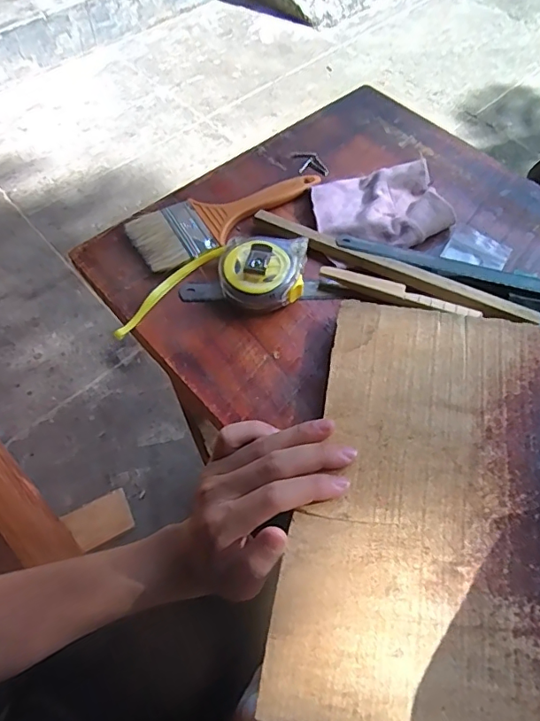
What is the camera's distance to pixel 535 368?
365 millimetres

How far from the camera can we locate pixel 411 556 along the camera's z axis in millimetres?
303

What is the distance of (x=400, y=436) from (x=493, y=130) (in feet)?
6.409

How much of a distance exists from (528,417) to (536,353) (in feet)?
0.179

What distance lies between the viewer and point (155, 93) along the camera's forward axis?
6.586ft

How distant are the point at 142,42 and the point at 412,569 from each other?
2.438 m

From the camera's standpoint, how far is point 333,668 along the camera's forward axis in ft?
0.894

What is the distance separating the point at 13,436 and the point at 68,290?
1.620ft

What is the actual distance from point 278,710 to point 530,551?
17.4 cm

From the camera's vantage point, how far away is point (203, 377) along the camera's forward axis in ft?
1.272

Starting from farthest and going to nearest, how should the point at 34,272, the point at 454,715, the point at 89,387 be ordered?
the point at 34,272 > the point at 89,387 > the point at 454,715

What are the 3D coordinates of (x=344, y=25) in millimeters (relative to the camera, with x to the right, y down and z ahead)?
(329, -1474, 2174)

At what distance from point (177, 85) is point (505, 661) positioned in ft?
7.325

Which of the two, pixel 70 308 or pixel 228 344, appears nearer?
pixel 228 344

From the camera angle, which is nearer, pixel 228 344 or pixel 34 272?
pixel 228 344

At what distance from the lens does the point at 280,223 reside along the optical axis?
455 millimetres

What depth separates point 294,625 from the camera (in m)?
0.284

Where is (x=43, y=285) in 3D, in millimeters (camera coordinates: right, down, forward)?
(-714, -236, 1559)

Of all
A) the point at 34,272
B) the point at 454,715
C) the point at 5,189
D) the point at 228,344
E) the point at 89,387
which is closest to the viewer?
the point at 454,715

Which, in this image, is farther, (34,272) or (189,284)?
(34,272)

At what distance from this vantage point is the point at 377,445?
338 millimetres

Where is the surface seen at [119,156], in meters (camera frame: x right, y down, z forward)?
(-0.560, -0.757, 1.835)

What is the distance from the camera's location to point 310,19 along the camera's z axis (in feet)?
7.147
